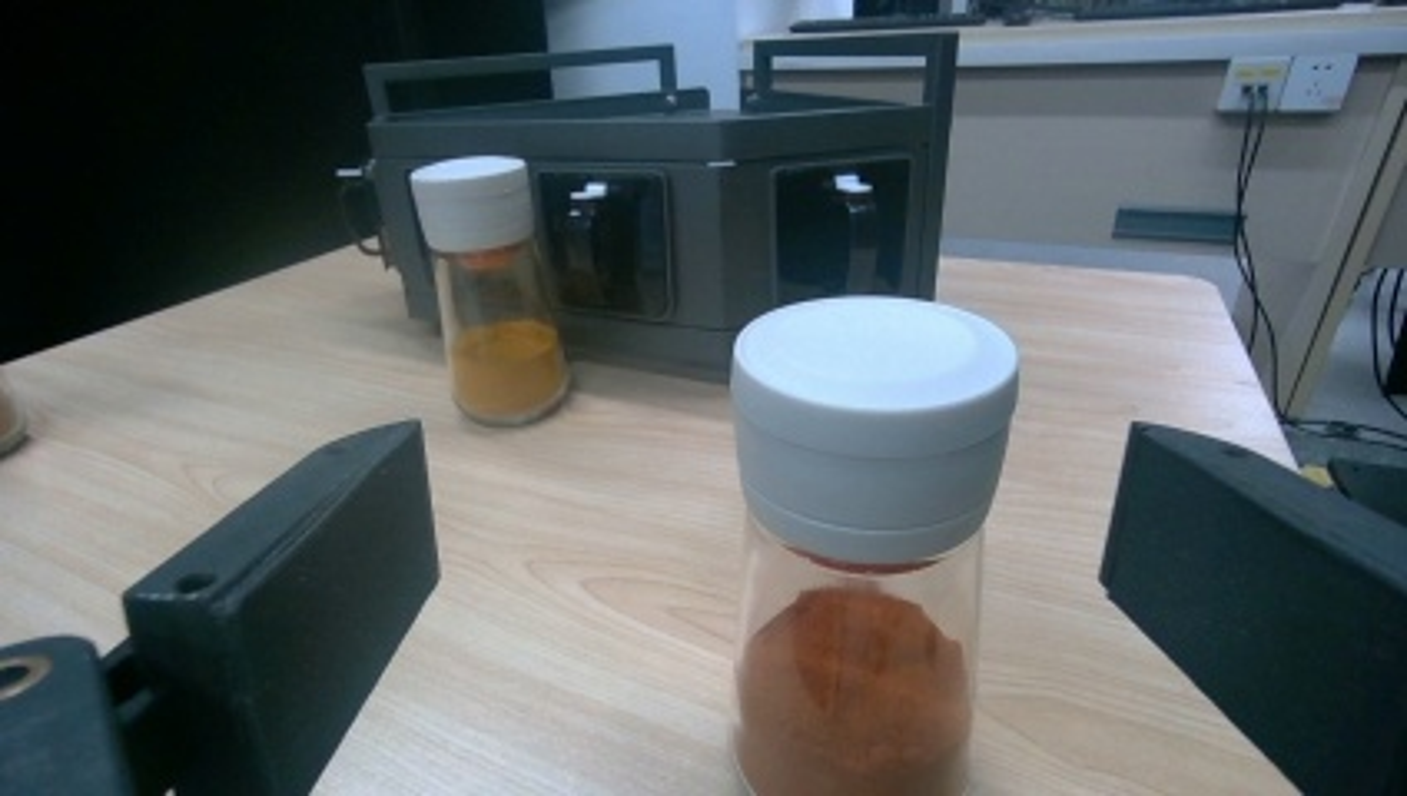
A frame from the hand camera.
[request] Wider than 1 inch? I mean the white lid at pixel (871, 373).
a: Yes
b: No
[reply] a: Yes
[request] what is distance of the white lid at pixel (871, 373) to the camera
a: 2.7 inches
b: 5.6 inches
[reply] b: 5.6 inches
